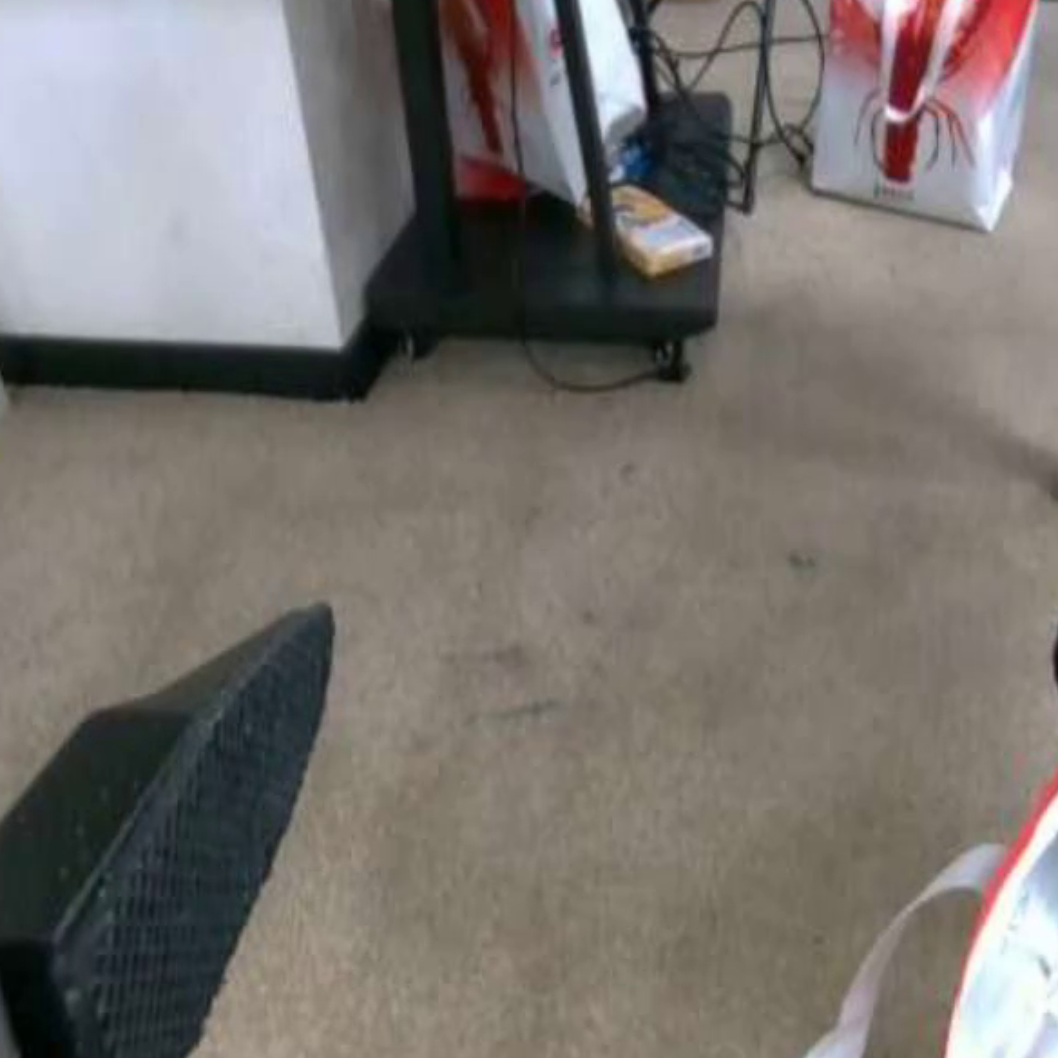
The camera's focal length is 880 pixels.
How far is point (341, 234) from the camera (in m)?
0.968
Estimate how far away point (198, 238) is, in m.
0.940
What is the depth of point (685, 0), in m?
2.166
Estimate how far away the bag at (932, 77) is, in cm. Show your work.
Actual size ≈ 28.0 cm
Endpoints: (826, 62), (1023, 90)
Size in the image = √((1023 − 826)² + (90 − 62)²) = 199 px
Distance from the camera = focal length × actual size / size in the image = 880 × 28.0 / 199 = 123.8 cm
